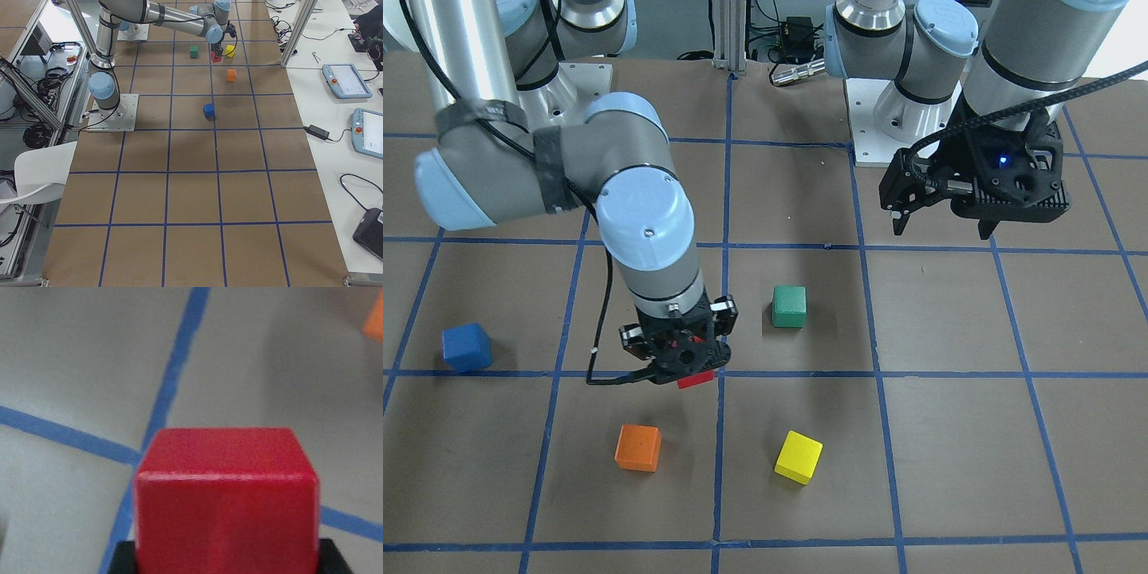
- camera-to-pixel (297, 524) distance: 13.4 cm
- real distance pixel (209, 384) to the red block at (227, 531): 12.7 cm
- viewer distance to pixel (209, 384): 25.1 cm
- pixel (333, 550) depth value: 14.8 cm
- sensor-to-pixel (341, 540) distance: 26.9 cm
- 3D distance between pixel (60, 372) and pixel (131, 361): 3.8 cm
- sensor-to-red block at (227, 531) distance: 13.5 cm
